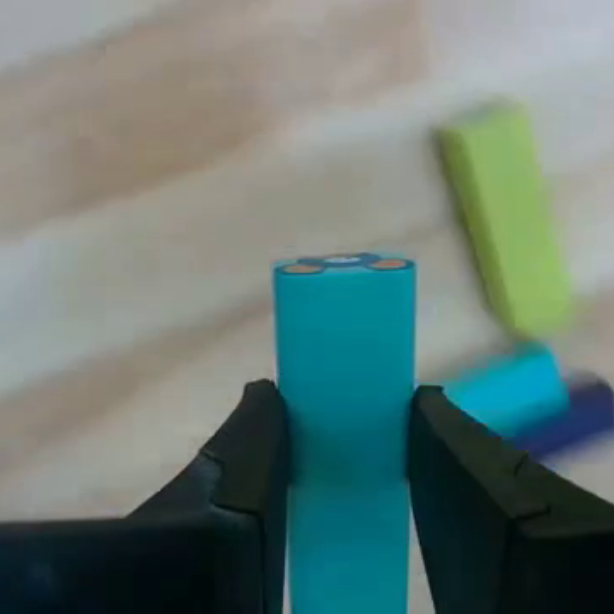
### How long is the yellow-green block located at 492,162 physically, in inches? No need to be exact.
Approx. 3 in

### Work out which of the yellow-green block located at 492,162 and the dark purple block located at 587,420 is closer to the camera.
The yellow-green block

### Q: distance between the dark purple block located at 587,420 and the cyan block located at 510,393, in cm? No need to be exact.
Approx. 4 cm

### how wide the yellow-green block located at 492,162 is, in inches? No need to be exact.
Approx. 1 in

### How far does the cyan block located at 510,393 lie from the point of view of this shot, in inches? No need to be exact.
Approx. 8 in

